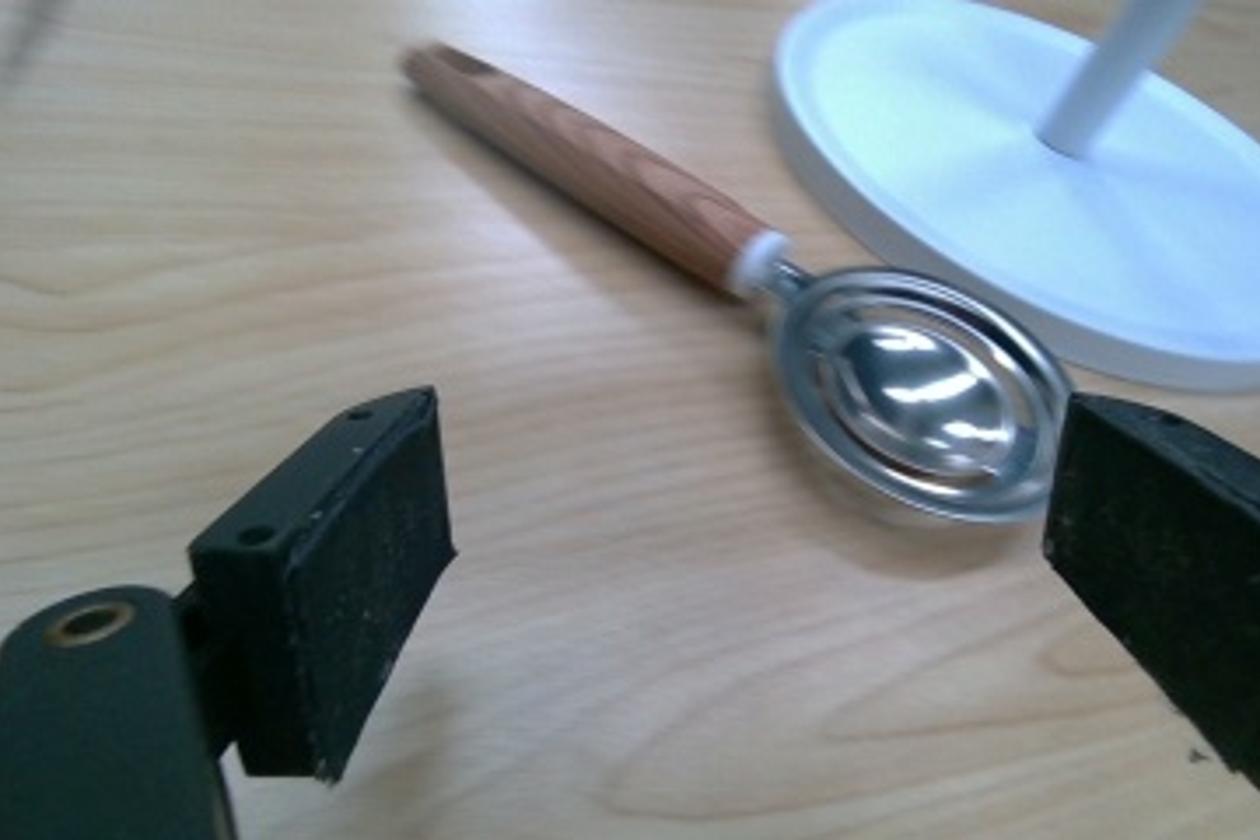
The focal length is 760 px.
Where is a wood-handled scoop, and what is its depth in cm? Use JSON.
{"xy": [922, 383], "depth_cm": 17.0}
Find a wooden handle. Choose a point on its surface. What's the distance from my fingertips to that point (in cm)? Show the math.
Where the fingertips would meet: at (736, 470), depth ≈ 11.4 cm
Wooden handle: at (684, 218), depth ≈ 17.8 cm
Forward = object depth - fingertip depth = 17.8 - 11.4 = 6.4 cm
Right of the fingertips ≈ -0.7 cm
Down from the fingertips ≈ -5.5 cm
Total distance = √(forward² + right² + down²) = √(6.4² + (-0.7)² + (-5.5)²) = 8.5 cm
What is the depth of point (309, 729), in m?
0.068
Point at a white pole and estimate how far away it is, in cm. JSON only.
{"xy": [1128, 57], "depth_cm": 23.5}
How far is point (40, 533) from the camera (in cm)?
12.1
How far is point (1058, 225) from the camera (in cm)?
23.0
